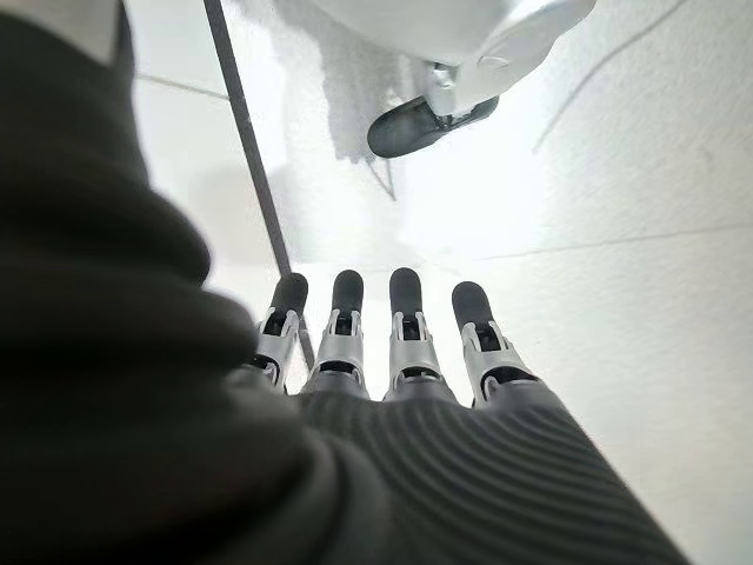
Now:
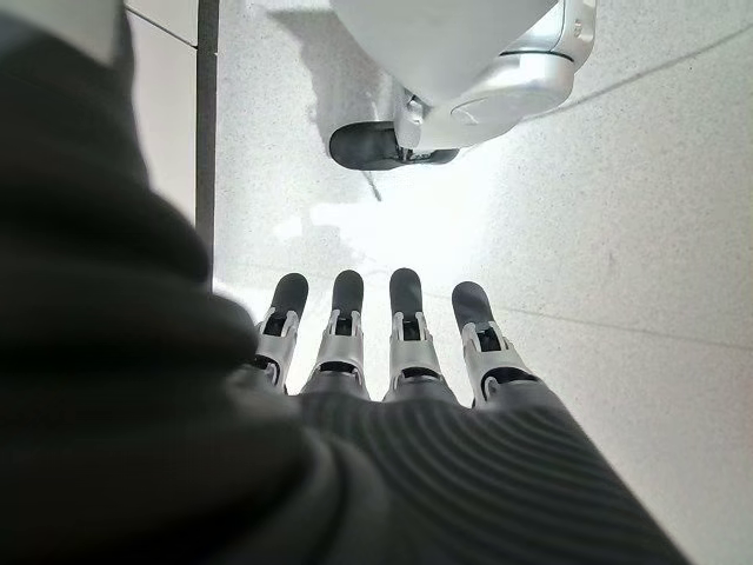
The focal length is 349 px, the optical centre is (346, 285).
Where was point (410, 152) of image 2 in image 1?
[449, 118]
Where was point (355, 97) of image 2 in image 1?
[378, 87]
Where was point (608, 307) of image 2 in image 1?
[721, 207]
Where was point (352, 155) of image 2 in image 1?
[393, 143]
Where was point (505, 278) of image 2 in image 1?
[590, 212]
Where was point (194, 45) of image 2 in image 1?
[226, 96]
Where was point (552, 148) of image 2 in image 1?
[601, 60]
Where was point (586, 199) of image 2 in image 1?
[658, 99]
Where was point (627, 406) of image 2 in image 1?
out of view
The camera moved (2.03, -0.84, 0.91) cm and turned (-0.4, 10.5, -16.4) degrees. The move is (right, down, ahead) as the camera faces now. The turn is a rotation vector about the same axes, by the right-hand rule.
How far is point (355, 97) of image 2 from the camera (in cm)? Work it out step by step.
In image 1: (378, 87)
Lens distortion: small
Without the rotation = (378, 87) rotated by (0.4, -10.5, 16.4) degrees = (369, 95)
Parallax in x = 369 - 355 = 14 px
Pixels from centre = 369 - 346 = 23 px
Depth = (focal length * move right - pixels from centre * move ahead) / parallax = (349 * 2.03 - 23 * 0.91) / 14 = (708.47 - 20.93) / 14 = 687.54 / 14 = 49.1 cm
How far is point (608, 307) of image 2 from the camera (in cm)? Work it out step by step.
In image 1: (721, 207)
Lens distortion: too large to triangulate
Depth ≈ 53.3 cm
